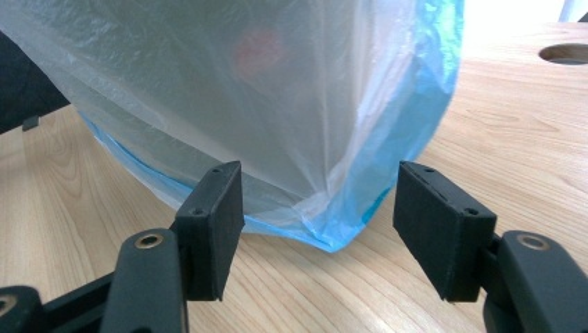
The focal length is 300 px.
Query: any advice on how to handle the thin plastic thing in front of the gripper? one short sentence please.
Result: pinch it gently by the blue edge and don't pull hard, since the thin plastic could tear.
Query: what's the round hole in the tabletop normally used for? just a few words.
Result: passing cables through the desk
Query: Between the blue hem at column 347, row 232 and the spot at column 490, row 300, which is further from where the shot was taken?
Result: The blue hem at column 347, row 232 is the farther one.
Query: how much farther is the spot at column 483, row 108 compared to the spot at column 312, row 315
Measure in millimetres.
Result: It's 98 millimeters farther away.
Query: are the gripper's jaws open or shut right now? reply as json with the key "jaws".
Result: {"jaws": "open"}
